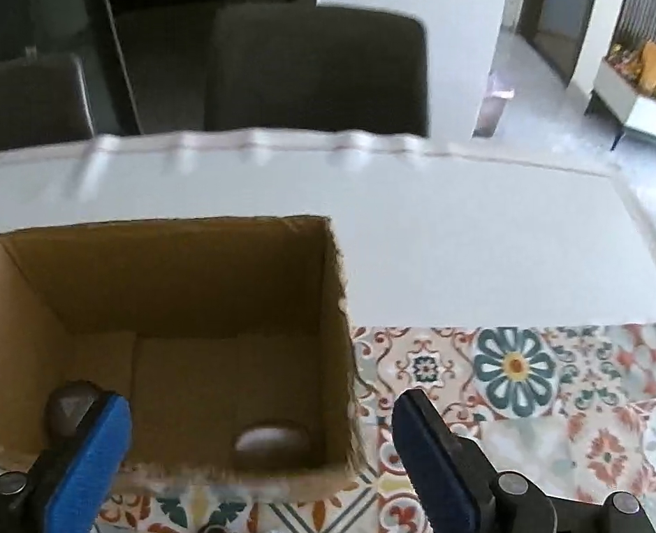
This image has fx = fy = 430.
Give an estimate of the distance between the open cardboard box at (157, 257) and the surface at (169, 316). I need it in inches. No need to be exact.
3
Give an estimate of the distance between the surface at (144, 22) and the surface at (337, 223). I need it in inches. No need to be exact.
124
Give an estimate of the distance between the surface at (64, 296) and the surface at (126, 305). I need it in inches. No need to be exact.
2
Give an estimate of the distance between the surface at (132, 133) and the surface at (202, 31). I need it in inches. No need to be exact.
53
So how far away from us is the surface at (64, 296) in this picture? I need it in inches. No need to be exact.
12
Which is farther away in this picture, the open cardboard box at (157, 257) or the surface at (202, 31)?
surface at (202, 31)
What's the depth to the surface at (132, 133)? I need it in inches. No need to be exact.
63
